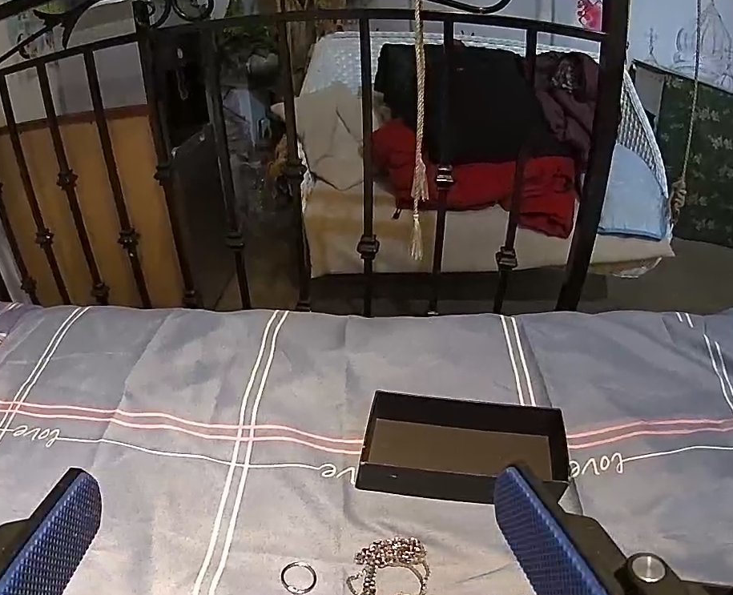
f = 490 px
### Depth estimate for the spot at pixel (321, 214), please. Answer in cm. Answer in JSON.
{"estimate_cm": 129.4}

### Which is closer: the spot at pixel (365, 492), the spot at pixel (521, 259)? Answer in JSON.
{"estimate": "spot at pixel (365, 492)"}

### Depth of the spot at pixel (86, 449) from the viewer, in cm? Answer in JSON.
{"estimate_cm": 44.6}

